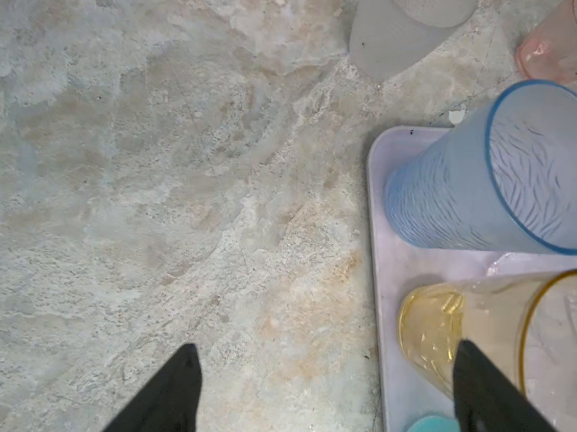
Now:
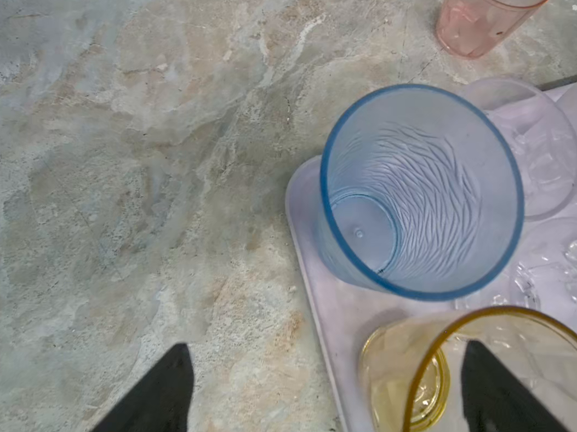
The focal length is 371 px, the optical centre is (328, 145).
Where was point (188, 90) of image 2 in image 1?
[299, 31]
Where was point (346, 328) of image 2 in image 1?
[395, 278]
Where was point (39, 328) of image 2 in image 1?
[136, 195]
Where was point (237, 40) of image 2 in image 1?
[348, 1]
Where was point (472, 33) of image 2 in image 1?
[545, 66]
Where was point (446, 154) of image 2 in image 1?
[551, 152]
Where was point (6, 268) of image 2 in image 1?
[114, 133]
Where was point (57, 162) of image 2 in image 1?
[175, 54]
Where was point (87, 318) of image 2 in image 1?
[179, 200]
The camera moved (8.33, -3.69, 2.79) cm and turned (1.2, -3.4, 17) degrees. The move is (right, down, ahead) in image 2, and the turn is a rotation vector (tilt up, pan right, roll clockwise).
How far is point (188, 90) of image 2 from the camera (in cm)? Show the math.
Same point in image 1: (299, 31)
Lens distortion: small, but non-square pixels can throw off triangulation
Depth by eye: about 30.7 cm
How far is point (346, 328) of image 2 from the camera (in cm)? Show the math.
Same point in image 1: (395, 278)
Lens distortion: small, but non-square pixels can throw off triangulation
Depth by eye: about 25.7 cm
